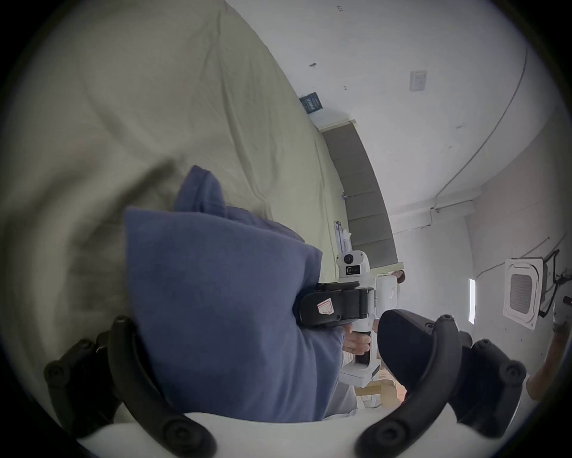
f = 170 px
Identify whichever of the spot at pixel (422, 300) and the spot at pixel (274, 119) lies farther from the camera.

Looks like the spot at pixel (422, 300).

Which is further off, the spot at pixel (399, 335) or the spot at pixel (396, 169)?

The spot at pixel (396, 169) is farther.

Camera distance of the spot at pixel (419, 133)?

1.29 m or so.

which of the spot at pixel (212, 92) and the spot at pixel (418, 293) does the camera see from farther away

The spot at pixel (418, 293), I'd say.

